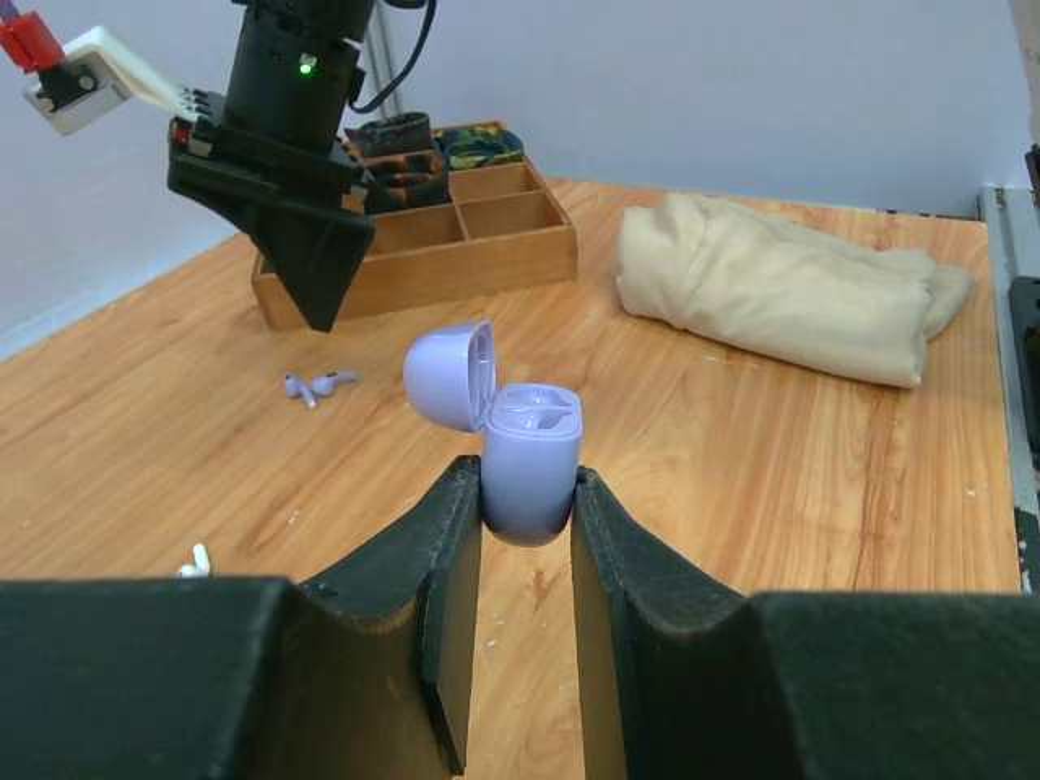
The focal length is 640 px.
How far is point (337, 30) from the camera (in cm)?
28.8
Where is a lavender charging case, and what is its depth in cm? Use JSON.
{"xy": [528, 423], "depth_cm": 12.7}
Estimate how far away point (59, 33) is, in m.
0.53
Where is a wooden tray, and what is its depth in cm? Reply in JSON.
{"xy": [511, 212], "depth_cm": 59.0}
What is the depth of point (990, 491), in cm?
33.1
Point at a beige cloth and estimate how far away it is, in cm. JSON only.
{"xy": [735, 275], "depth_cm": 45.4}
